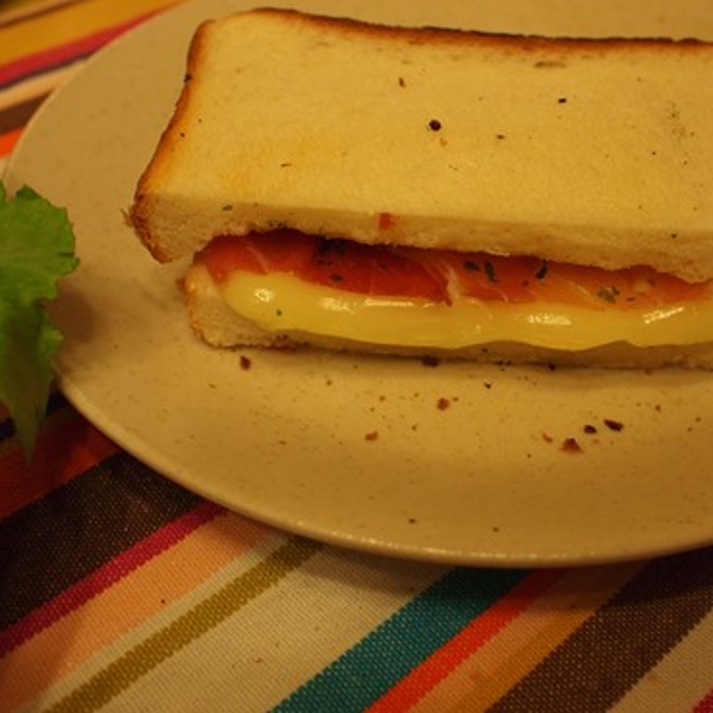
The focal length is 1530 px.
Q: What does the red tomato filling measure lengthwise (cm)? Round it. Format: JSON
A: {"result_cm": 10}
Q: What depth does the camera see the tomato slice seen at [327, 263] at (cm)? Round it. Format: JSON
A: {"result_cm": 29}
